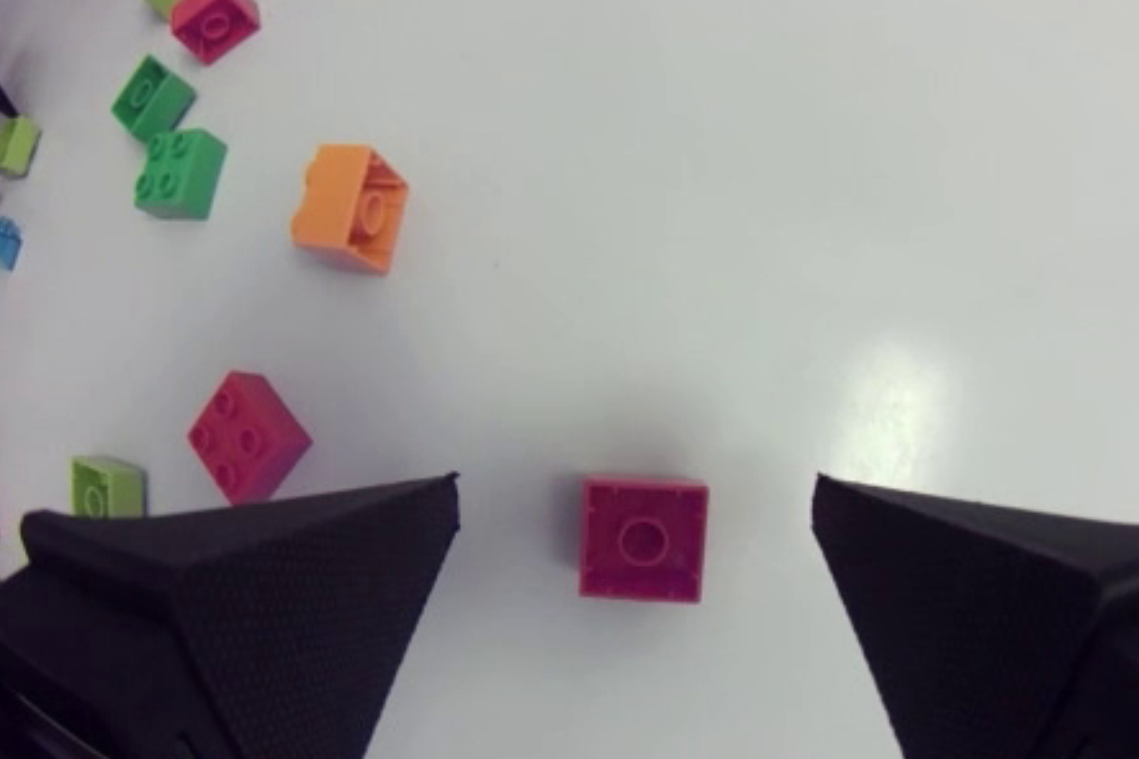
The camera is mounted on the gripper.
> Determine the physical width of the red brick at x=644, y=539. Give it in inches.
Best guess: 1.3 inches.
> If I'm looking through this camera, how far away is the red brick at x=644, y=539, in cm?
Depth: 14.8 centimeters.
